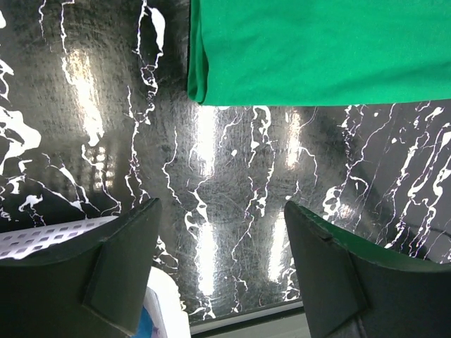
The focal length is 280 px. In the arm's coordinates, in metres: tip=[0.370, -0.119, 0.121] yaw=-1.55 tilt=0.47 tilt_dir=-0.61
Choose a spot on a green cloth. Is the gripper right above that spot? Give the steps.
Green cloth: pixel (261, 52)
Spot straight below the gripper: (189, 136)
Error right in the picture ≈ 0.058 m
Error up in the picture ≈ 0.068 m
Picture right, in the arm's axes = (cos(yaw), sin(yaw)) = (cos(-1.55), sin(-1.55)) = (0.021, -1.000)
Picture up, in the arm's axes = (-sin(yaw), cos(yaw)) = (1.000, 0.021)
Move = error right · picture right + error up · picture up = 0.058 · (0.021, -1.000) + 0.068 · (1.000, 0.021) = (0.069, -0.057) m
New position = tip + move = (0.370, -0.119) + (0.069, -0.057) = (0.439, -0.176) m
Length of the move = √(0.069² + (-0.057)²) = 0.089 m
Lined up (within 0.02 m)? 0.089 ≥ 0.02, so no
